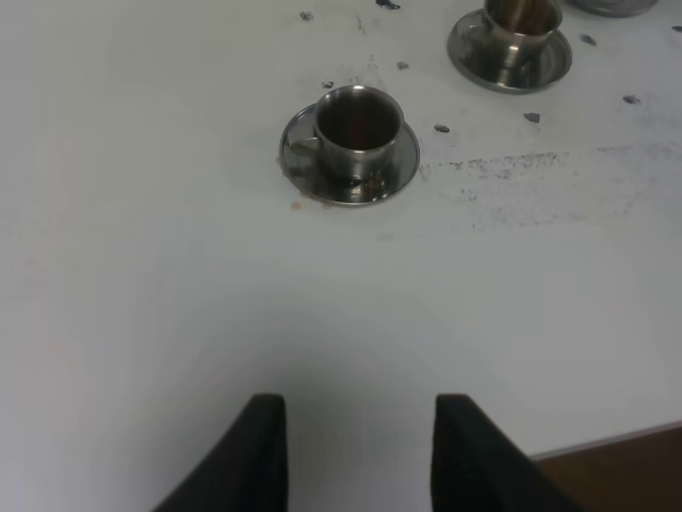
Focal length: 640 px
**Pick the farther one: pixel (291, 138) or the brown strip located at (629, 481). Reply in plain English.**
Pixel (291, 138), it's more distant.

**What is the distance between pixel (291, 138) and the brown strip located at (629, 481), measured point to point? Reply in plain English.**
Around 29.3 cm, point to point.

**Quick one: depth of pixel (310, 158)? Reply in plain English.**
Estimated at 43.3 cm.

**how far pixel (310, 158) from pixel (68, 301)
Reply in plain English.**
approx 17.4 cm

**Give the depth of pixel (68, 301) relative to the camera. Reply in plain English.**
37.7 cm from the camera.

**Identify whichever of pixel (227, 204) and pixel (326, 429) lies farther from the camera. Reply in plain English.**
Probably pixel (227, 204).

